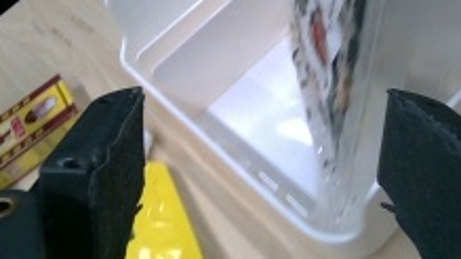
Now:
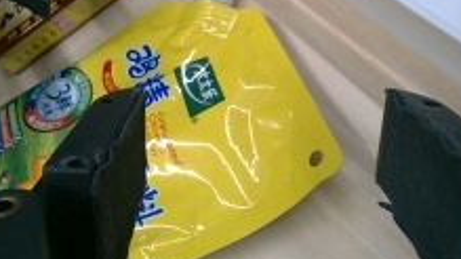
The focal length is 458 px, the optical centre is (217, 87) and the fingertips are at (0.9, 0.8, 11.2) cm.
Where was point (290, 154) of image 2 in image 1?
out of view
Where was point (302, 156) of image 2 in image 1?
out of view
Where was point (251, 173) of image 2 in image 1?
out of view
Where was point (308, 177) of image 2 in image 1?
out of view
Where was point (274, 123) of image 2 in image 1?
[169, 255]
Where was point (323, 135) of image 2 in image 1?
out of view
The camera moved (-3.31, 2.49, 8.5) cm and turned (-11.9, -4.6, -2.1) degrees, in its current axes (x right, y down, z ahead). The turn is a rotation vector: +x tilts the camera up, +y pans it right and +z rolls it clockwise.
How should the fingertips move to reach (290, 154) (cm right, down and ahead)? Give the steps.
Match in image 1: out of view, so can't triangulate
Depth ≈ 18.6 cm
Right of the camera = (x - centre x) × depth / focal length = (290 - 217) × 18.6 / 458 = 3.0 cm
Down from the camera = (y - centre y) × depth / focal length = (154 - 87) × 18.6 / 458 = 2.7 cm
From the fingertips = (right, down, depth) - fingertips = (3.0, 2.7, 18.6) - (0.9, 0.8, 11.2) = (2.1, 1.9, 7.4) cm
Would closing now pinch that exact spot? no
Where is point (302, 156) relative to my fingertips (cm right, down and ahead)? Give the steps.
Match in image 1: out of view, so can't triangulate
Depth ≈ 18.3 cm
Right of the camera = (x - centre x) × depth / focal length = (302 - 217) × 18.3 / 458 = 3.4 cm
Down from the camera = (y - centre y) × depth / focal length = (156 - 87) × 18.3 / 458 = 2.8 cm
From the fingertips = (right, down, depth) - fingertips = (3.4, 2.8, 18.3) - (0.9, 0.8, 11.2) = (2.5, 2.0, 7.1) cm
Would closing now pinch that exact spot? no
